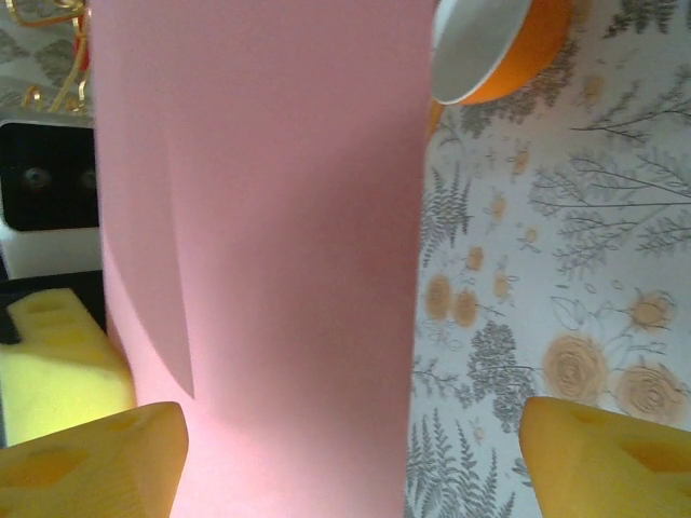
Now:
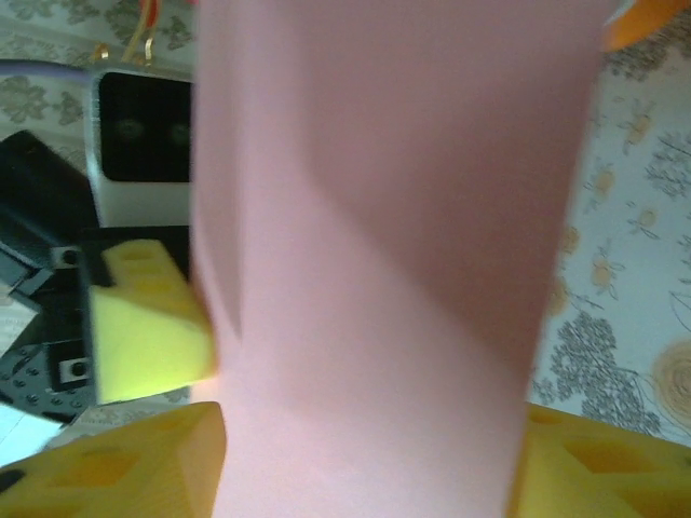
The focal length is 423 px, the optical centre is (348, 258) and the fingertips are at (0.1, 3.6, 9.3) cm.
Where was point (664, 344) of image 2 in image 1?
[549, 341]
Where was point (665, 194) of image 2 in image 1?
[542, 215]
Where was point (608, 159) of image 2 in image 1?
[500, 188]
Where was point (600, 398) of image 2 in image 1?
[507, 395]
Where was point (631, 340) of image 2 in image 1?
[526, 340]
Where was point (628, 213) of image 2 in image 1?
[518, 232]
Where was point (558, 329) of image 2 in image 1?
[472, 338]
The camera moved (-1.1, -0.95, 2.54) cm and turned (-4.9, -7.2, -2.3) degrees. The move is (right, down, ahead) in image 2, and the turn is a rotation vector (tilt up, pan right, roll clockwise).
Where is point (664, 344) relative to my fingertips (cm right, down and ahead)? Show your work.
In image 1: (549, 341)
Lens distortion: small
With the camera's turn undone = (549, 341) rotated by (4.9, 7.2, 2.3) degrees = (612, 318)
Disparity in x = 612 - 664 = -52 px
Pixels from centre = 612 - 348 = 264 px
Depth = (focal length * move right - pixels from centre * move ahead) / disparity = (423 * (-1.1) - 264 * 2.54) / (-52) = (-465.3 - 670.56) / (-52) = -1135.86 / (-52) = 21.8 cm
Right of the camera ≈ 16.5 cm
Down from the camera ≈ 4.5 cm
Offset = (right, down, depth) - fingertips = (16.5, 4.5, 21.8) - (0.1, 3.6, 9.3) = (16.4, 0.9, 12.5) cm
Would the fingertips close on that exact spot? no
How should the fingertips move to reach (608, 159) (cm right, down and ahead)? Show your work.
In image 1: (500, 188)
Lens distortion: small
With the camera's turn undone = (500, 188) rotated by (4.9, 7.2, 2.3) degrees = (570, 153)
Disparity in x = 570 - 608 = -38 px
Pixels from centre = 570 - 348 = 222 px
Depth = (focal length * move right - pixels from centre * move ahead) / disparity = (423 * (-1.1) - 222 * 2.54) / (-38) = (-465.3 - 563.88) / (-38) = -1029.18 / (-38) = 27.1 cm
Right of the camera ≈ 16.9 cm
Down from the camera ≈ -6.5 cm
Offset = (right, down, depth) - fingertips = (16.9, -6.5, 27.1) - (0.1, 3.6, 9.3) = (16.8, -10.1, 17.8) cm
Would the fingertips close on that exact spot? no
